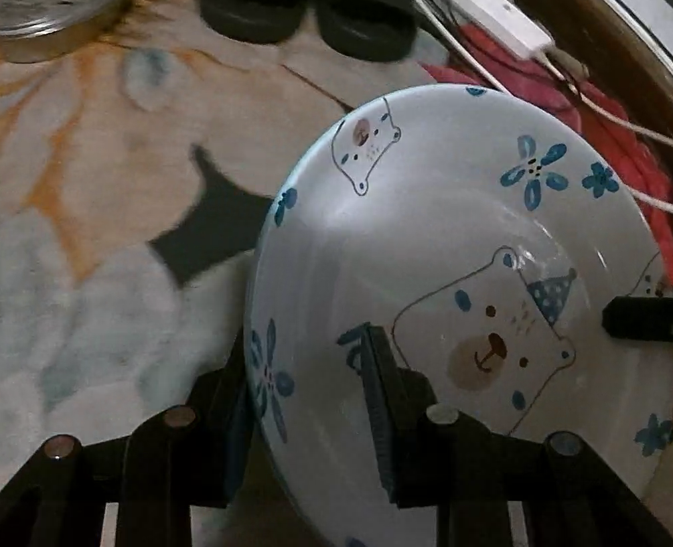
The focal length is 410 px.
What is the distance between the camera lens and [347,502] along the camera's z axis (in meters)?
0.101

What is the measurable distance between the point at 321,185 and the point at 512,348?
97 mm

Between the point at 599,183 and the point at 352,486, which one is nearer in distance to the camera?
the point at 352,486

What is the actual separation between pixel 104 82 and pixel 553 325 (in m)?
0.314

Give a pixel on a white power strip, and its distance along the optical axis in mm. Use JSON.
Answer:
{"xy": [481, 3], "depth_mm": 385}

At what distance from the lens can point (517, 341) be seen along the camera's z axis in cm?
15.3

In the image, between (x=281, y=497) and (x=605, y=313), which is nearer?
(x=605, y=313)

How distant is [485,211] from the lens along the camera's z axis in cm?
16.5

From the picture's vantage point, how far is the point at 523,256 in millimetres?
164

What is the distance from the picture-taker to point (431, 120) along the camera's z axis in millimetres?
146

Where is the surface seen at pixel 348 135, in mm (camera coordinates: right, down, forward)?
(4, -46, 131)

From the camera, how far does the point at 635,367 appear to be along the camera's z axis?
14.6 centimetres

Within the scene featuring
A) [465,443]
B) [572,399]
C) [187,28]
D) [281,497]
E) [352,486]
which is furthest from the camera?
[187,28]

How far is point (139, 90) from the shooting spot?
0.245 metres

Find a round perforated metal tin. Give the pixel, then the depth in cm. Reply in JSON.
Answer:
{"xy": [55, 3], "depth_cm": 21.1}

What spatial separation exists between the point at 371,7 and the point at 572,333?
0.999 feet

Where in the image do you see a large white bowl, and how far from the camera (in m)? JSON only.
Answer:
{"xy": [454, 217], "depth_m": 0.160}

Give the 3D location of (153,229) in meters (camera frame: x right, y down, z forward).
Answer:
(-0.103, -0.023, 0.214)

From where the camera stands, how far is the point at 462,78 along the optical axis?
346 mm

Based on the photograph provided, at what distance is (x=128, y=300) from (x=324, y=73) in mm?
223
